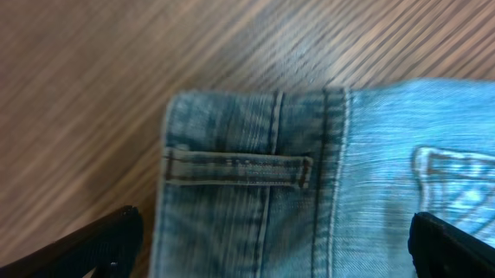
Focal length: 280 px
For the fingers to line up with the denim @ (303, 173), the hand should shift 1.1 cm right.
The denim @ (303, 173) is at a depth of 11.3 cm.
